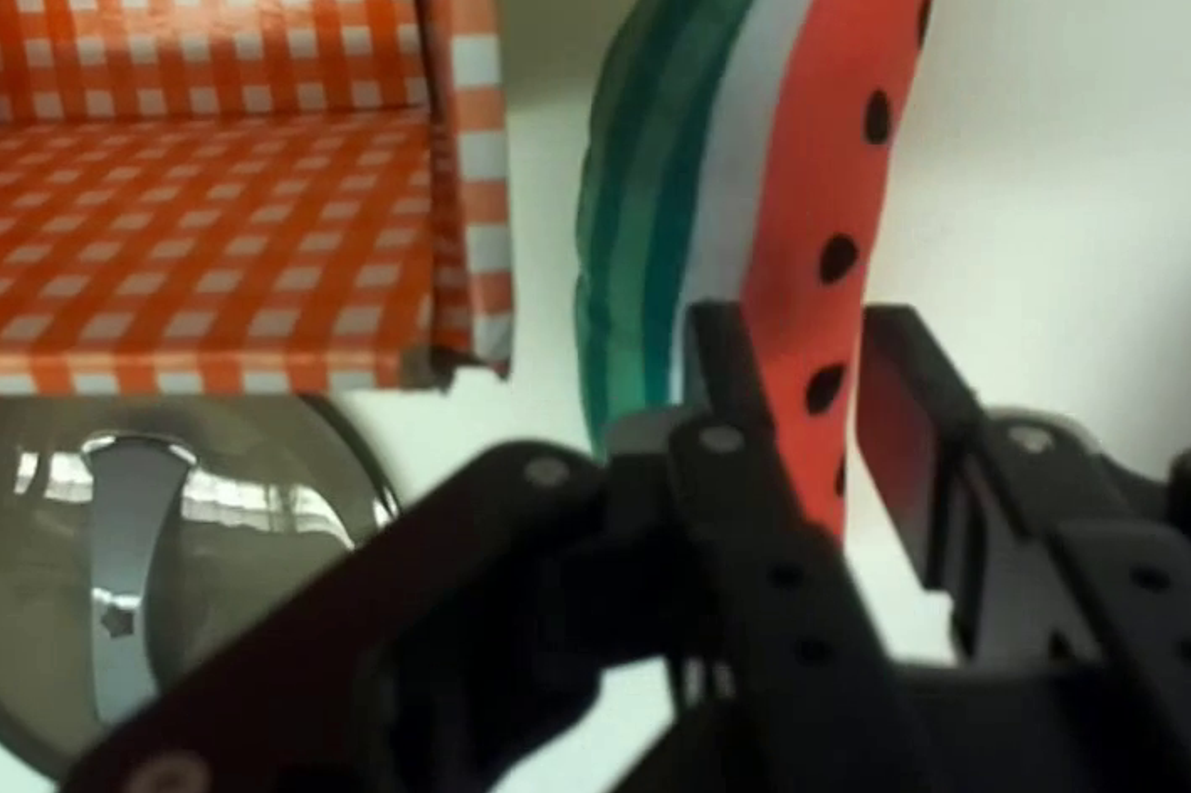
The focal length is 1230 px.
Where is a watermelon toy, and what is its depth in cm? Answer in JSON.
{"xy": [770, 42], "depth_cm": 16.8}
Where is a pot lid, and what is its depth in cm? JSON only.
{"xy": [120, 525], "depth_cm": 24.5}
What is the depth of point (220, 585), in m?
0.255
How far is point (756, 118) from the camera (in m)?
0.169
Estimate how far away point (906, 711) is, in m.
0.081
